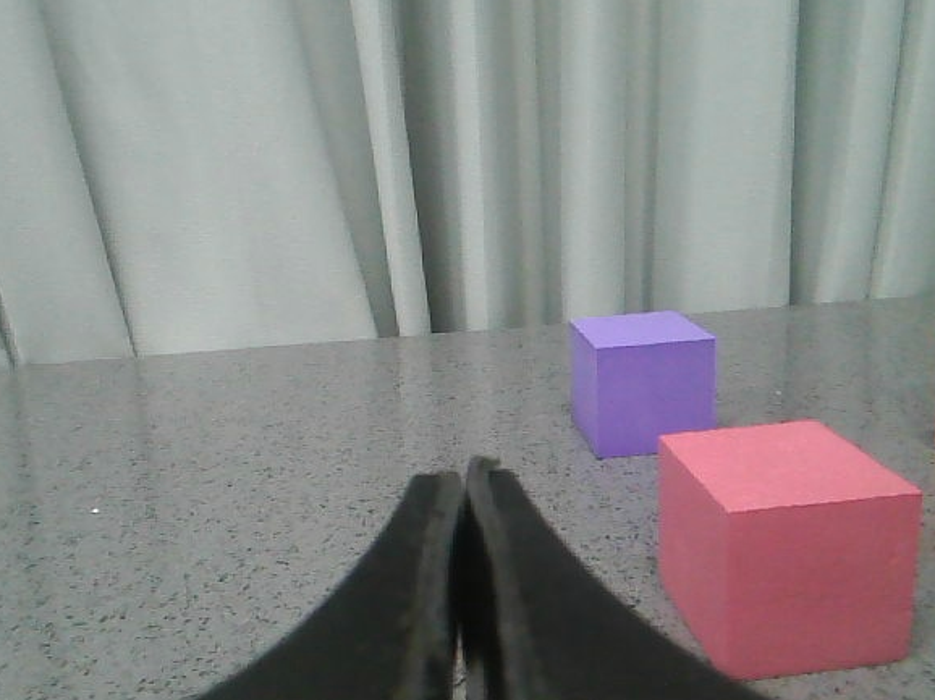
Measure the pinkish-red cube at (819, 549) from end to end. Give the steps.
Real span ≈ 8.3 cm
Edge pixels: (659, 549), (916, 549)
Span in the image = 916 - 659 = 257 px
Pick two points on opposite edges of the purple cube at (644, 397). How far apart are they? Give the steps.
Real span ≈ 7.7 cm
Edge pixels: (639, 314), (648, 453)
Span in the image = √((648 - 639)² + (453 - 314)²) = 139 px
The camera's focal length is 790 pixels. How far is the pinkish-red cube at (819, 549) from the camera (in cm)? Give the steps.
Distance from the camera = focal length × real span / span in the image = 790 × 8.3 / 257 = 25.5 cm
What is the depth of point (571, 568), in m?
0.087
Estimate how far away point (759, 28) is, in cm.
61.6
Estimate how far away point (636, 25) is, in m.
0.637
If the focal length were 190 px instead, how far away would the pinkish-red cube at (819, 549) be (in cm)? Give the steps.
Distance from the camera = focal length × real span / span in the image = 190 × 8.3 / 257 = 6.1 cm
